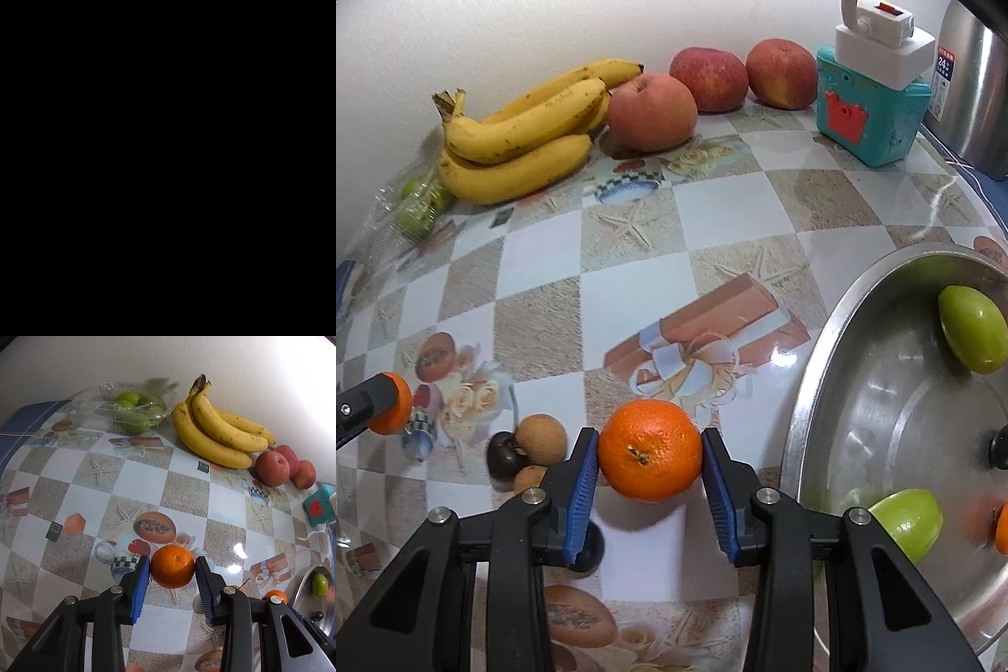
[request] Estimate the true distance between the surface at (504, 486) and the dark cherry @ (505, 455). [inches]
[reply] They're about 1.2 inches apart.
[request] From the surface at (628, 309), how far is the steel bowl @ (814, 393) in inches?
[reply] It comes to 4.2 inches.
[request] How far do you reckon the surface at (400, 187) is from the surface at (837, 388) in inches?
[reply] They're about 20.8 inches apart.
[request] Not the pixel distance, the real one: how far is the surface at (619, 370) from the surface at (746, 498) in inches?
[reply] About 3.9 inches, straight-line.
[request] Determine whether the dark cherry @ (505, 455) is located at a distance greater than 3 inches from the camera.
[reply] yes
